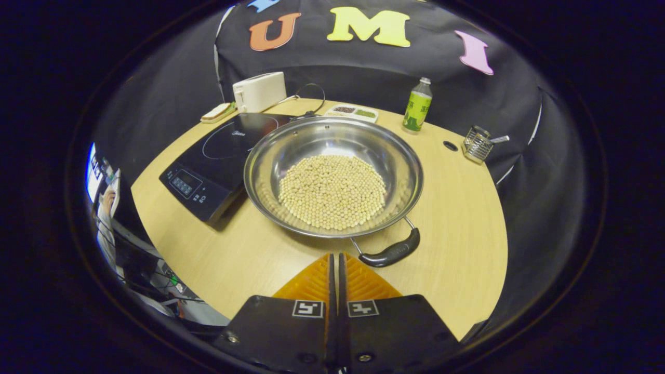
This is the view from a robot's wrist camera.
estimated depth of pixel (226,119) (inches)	20
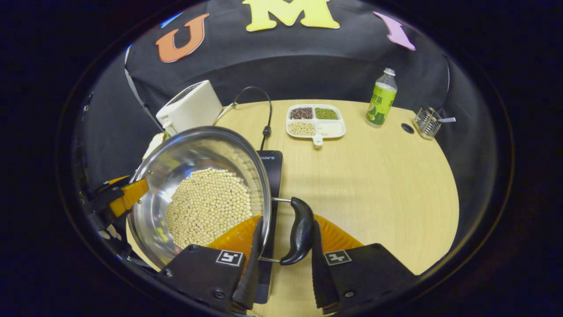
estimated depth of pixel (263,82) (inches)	20
